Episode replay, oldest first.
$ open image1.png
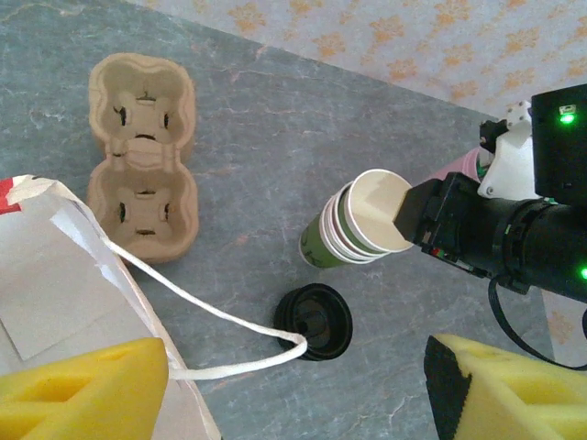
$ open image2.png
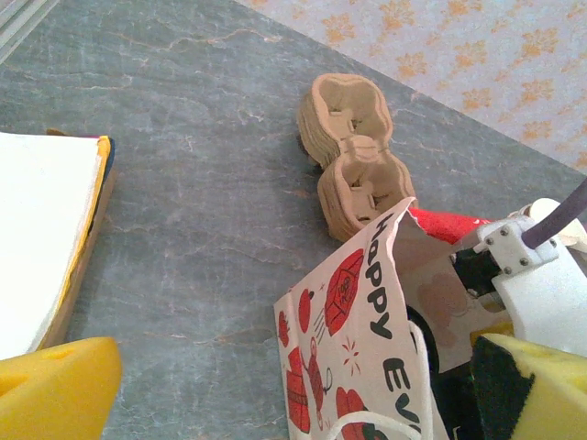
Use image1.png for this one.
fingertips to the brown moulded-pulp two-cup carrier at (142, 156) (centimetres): 33
